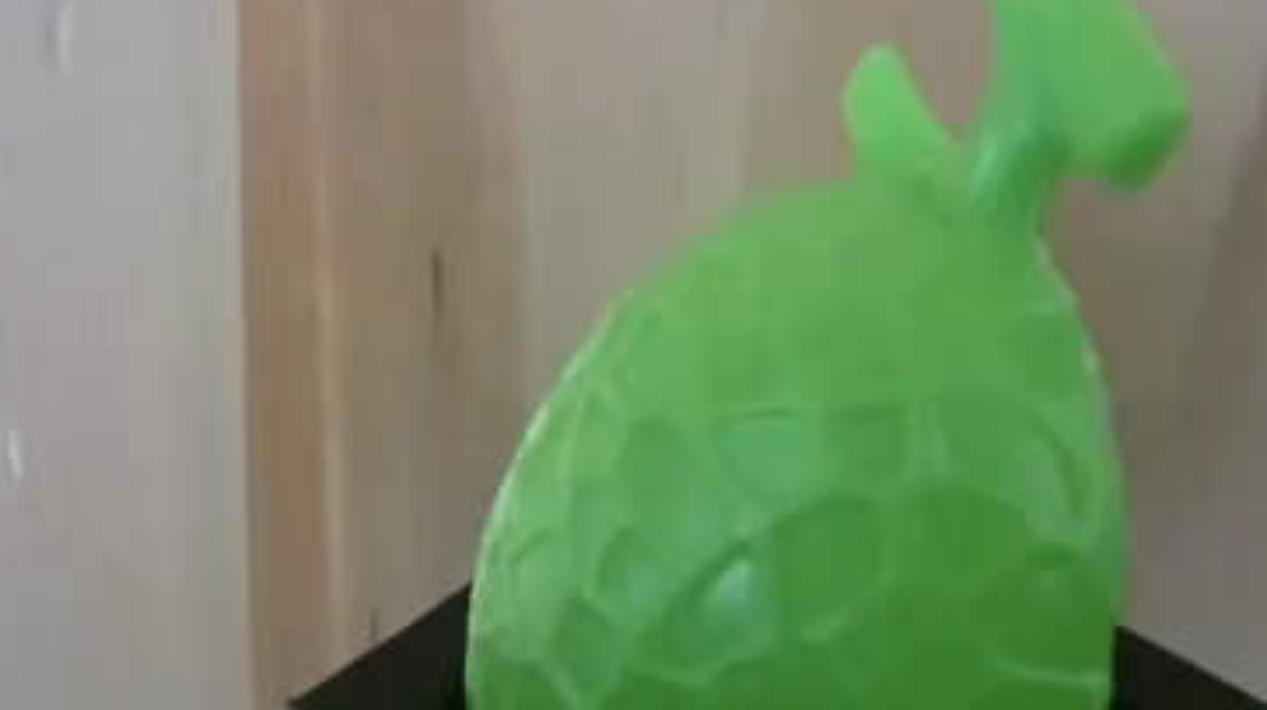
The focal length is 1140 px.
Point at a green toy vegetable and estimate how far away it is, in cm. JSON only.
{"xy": [799, 561], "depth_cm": 6.6}
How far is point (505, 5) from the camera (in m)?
0.10
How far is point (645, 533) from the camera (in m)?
0.07
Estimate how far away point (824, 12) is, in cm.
9.9
